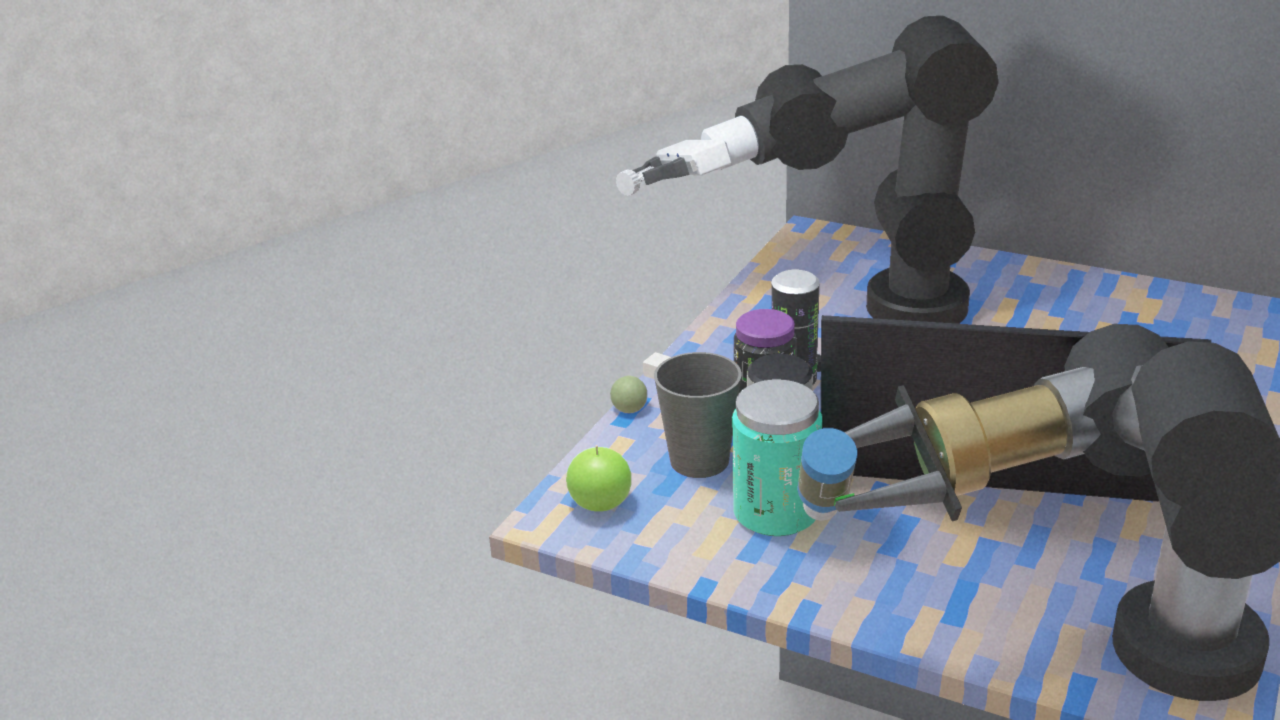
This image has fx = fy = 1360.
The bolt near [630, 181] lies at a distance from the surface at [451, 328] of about 209 cm.
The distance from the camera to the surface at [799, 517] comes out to 132 cm.
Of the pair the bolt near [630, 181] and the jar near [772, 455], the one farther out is the bolt.
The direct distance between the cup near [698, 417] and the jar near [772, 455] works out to 12 cm.
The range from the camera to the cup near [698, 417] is 138 cm.
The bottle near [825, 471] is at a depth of 109 cm.
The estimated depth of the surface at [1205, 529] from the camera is 105 cm.
